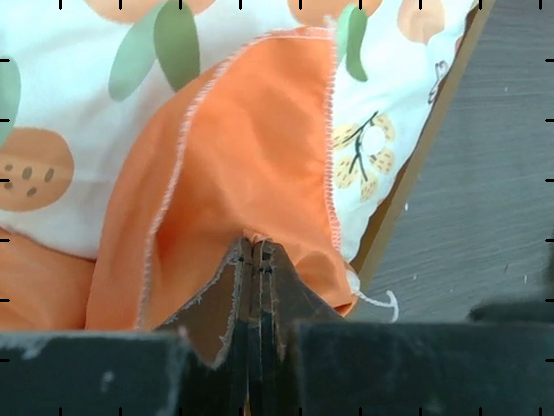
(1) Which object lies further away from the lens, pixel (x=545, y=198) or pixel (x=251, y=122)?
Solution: Pixel (x=545, y=198) is more distant.
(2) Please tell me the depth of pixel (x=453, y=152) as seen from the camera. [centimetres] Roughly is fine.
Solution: Approximately 45 cm.
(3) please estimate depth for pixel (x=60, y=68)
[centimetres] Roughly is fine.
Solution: I'd say 14 cm.
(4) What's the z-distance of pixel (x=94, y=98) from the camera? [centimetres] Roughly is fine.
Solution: Its depth is about 15 cm.
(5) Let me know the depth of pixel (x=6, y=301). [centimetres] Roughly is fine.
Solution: The depth is 17 cm.
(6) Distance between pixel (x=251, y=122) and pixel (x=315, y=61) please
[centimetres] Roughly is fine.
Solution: Somewhere around 3 cm.
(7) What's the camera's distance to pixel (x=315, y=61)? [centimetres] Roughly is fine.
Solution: 15 cm, roughly.
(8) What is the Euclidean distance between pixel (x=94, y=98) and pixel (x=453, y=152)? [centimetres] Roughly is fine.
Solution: Straight line: 37 cm.
